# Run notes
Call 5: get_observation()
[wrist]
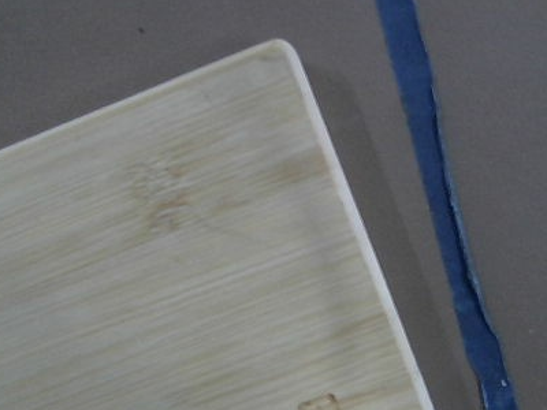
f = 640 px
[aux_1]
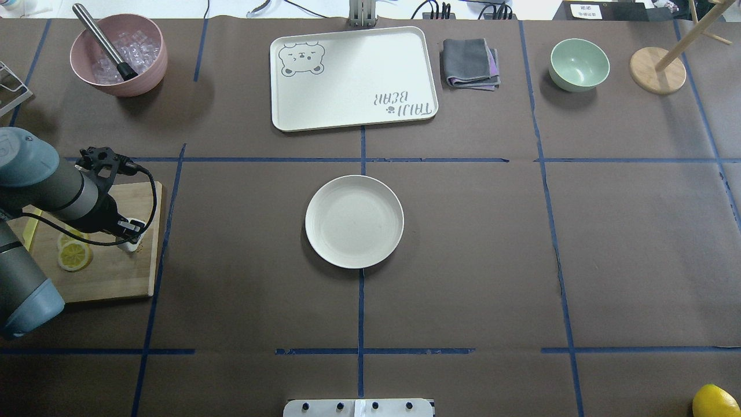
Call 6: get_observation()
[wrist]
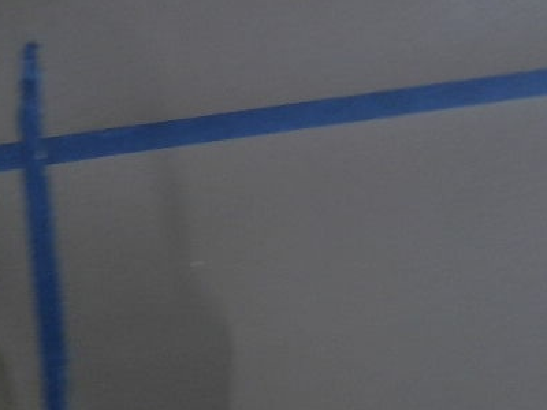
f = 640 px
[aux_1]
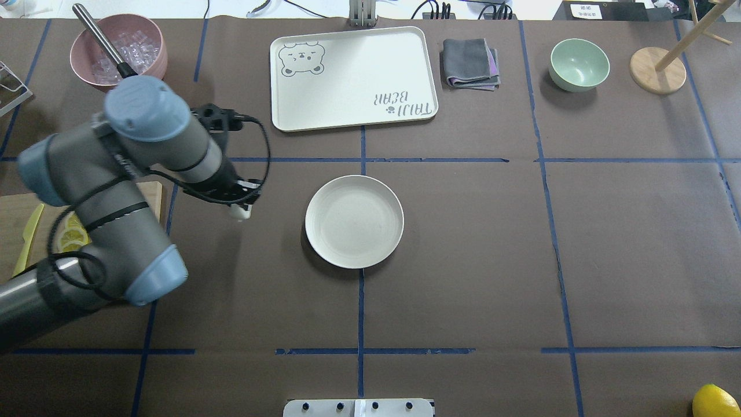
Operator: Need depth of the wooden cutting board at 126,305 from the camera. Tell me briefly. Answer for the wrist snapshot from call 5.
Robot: Roughly 6.3 inches.
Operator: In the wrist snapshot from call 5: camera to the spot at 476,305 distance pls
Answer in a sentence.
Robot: The spot at 476,305 sits about 6.5 inches away.
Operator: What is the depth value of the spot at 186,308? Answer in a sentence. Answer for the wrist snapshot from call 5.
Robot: It's roughly 6.3 inches from the lens.
